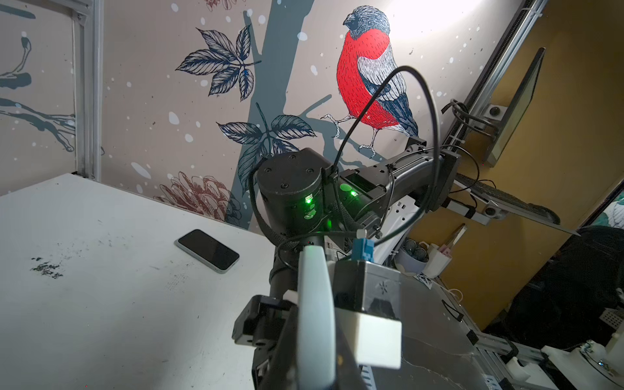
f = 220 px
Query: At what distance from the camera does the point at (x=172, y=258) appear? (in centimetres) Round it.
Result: Roughly 51 centimetres.
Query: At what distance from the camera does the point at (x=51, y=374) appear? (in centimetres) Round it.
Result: Roughly 29 centimetres.
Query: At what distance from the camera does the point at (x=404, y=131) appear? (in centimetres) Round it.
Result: Roughly 66 centimetres.
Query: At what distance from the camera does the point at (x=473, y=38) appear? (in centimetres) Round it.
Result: Roughly 58 centimetres.
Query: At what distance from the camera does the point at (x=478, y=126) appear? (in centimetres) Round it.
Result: Roughly 66 centimetres.
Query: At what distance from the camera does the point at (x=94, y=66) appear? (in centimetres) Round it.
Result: Roughly 57 centimetres.
